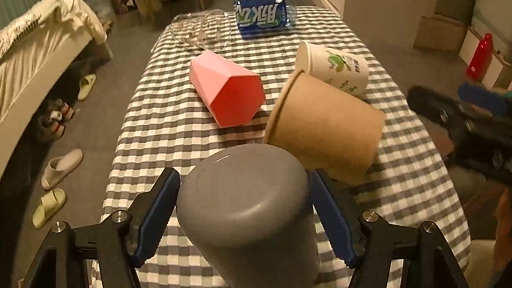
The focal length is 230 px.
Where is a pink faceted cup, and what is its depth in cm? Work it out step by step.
Position in the image: (226, 93)
Edges: (203, 101), (251, 71)
Size in the image = sqrt((251 - 203)**2 + (101 - 71)**2) = 57 px
True size ~ 5.8 cm
Depth = focal length * true size / size in the image = 230 * 5.8 / 57 = 23.4 cm
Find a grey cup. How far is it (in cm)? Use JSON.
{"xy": [248, 222], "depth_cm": 7.6}
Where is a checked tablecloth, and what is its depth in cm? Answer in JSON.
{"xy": [164, 126], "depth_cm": 26.7}
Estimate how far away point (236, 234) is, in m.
0.075
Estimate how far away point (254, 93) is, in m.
0.240
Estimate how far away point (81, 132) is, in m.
0.971
